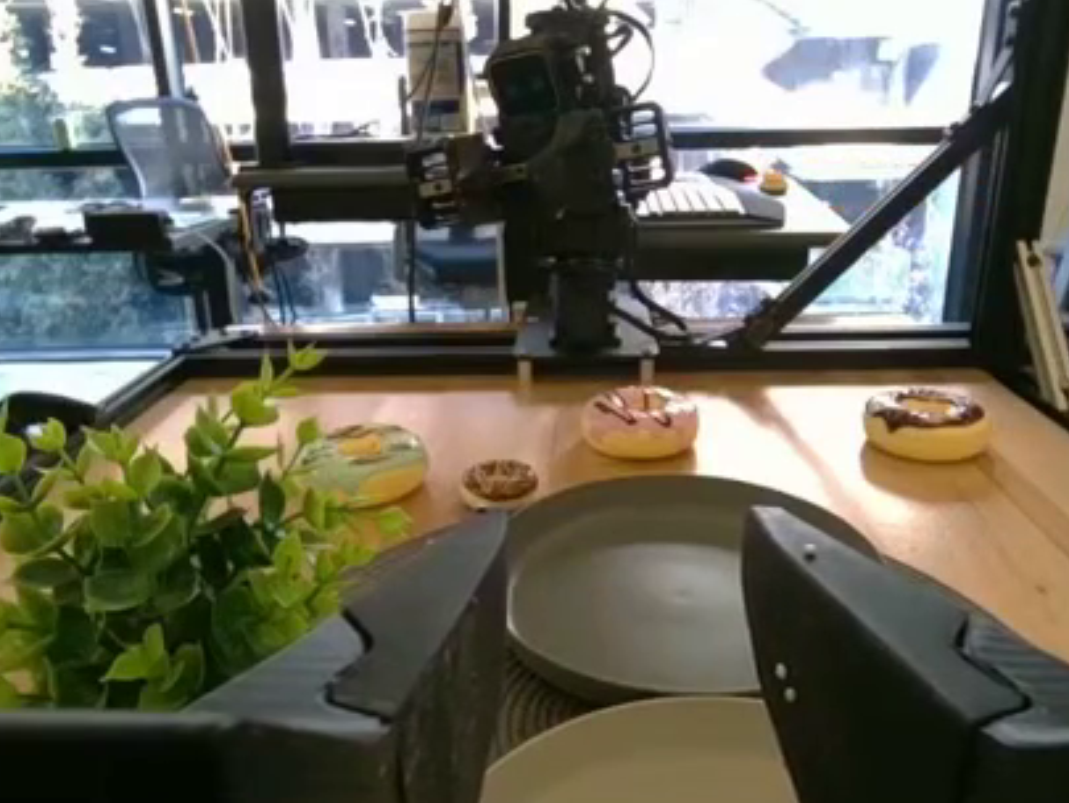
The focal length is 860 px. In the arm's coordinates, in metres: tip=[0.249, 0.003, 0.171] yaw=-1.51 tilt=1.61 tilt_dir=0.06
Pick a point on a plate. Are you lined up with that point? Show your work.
Plate: at (650, 783)
Going straight down, the gripper lands: below the image
Error right in the image ≈ 0.021 m
Error up in the image ≈ 0.151 m
Image right, in the arm's axes = (cos(yaw), sin(yaw)) = (cos(-1.51), sin(-1.51)) = (0.061, -0.998)
Image up, in the arm's axes = (-sin(yaw), cos(yaw)) = (0.998, 0.061)
Move = error right · image right + error up · image up = 0.021 · (0.061, -0.998) + 0.151 · (0.998, 0.061) = (0.152, -0.012) m
New position = tip + move = (0.249, 0.003) + (0.152, -0.012) = (0.401, -0.009) m
Distance to move = √(0.152² + (-0.012)²) = 0.152 m
Lined up (within 0.02 m)? 0.152 ≥ 0.02, so no
